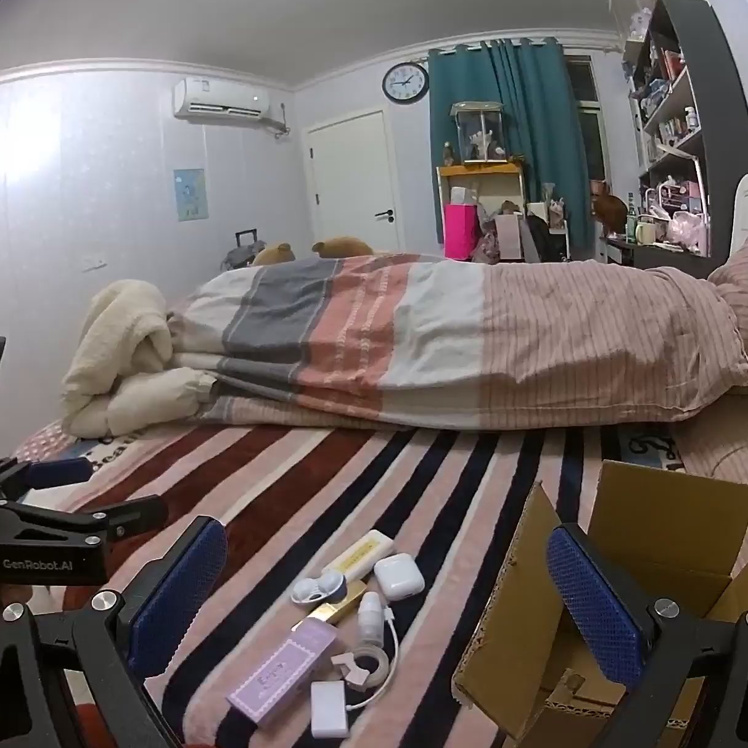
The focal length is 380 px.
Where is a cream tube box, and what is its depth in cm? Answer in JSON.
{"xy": [357, 555], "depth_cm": 38.2}
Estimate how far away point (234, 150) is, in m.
2.31
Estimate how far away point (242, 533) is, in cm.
43.7
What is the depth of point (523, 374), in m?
0.52
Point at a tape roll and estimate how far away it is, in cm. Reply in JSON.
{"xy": [366, 664], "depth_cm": 27.6}
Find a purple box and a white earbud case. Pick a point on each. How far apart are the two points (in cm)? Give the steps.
Purple box: pixel (282, 678), depth ≈ 24.0 cm
White earbud case: pixel (398, 576), depth ≈ 35.3 cm
Offset in the image plane ≈ 10.6 cm
Depth offset = 35.3 − 24.0 = 11.3 cm
Total distance = √(offset in the image plane² + depth offset²) = √(10.6² + 11.3²) = 15.5 cm
